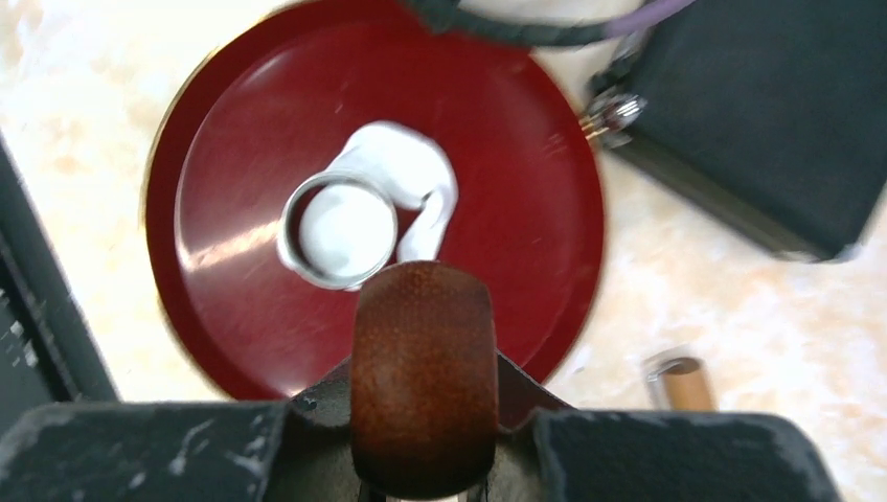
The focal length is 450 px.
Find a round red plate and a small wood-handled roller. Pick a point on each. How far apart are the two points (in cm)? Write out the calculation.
Round red plate: at (337, 67), depth ≈ 30.6 cm
Small wood-handled roller: at (423, 356), depth ≈ 6.5 cm
Offset in the image plane ≈ 15.8 cm
Depth offset = 30.6 − 6.5 = 24.1 cm
Distance = √(offset in the image plane² + depth offset²) = √(15.8² + 24.1²) = 28.8 cm
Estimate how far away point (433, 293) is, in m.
0.071
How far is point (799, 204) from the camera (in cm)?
29.6
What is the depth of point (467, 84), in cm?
32.1
